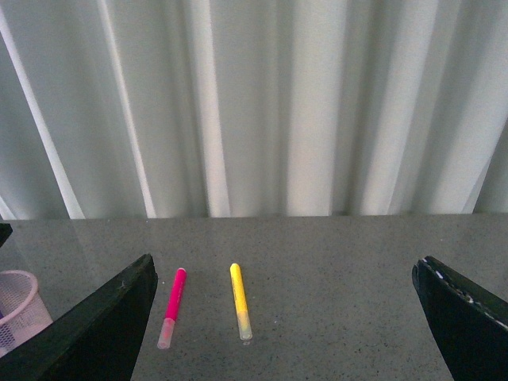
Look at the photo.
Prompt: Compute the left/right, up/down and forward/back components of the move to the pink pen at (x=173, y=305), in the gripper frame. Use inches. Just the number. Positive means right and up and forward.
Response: -4.9, -11.4, 9.1

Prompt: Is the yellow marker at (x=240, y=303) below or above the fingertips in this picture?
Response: below

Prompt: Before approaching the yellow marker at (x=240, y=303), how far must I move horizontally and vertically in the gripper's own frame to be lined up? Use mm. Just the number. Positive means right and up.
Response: -28, -287

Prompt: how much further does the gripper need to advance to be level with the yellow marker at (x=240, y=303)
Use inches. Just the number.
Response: 9.2

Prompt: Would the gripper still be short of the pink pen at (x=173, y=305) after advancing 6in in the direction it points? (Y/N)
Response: Y

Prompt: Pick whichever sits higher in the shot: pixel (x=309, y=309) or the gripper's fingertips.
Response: the gripper's fingertips

